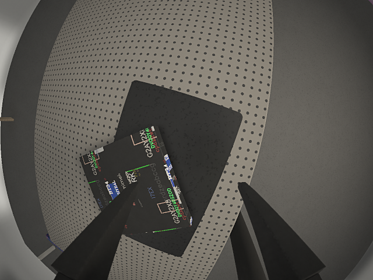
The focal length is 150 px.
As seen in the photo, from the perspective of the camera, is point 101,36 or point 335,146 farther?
point 335,146

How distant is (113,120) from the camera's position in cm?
25.5

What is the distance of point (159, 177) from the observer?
224 millimetres

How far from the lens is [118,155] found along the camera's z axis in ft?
0.755

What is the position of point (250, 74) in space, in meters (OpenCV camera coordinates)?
(0.107, -0.109, 0.222)

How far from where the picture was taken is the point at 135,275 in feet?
0.946

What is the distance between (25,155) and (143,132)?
2.734 meters

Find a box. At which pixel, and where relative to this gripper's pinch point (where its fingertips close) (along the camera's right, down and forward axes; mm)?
(143, 167), offset (-69, 6, 110)

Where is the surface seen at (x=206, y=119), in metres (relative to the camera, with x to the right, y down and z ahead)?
(0.032, -0.033, 0.235)

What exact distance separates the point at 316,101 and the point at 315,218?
1151 millimetres

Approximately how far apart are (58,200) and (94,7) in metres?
0.550

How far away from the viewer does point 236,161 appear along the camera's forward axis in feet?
0.774

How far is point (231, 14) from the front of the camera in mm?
214

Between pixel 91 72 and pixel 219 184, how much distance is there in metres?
0.338

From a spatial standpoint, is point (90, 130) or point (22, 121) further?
point (22, 121)

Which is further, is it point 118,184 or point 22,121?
point 22,121

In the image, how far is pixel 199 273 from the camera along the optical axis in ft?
0.866

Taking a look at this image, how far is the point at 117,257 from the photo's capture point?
288 mm
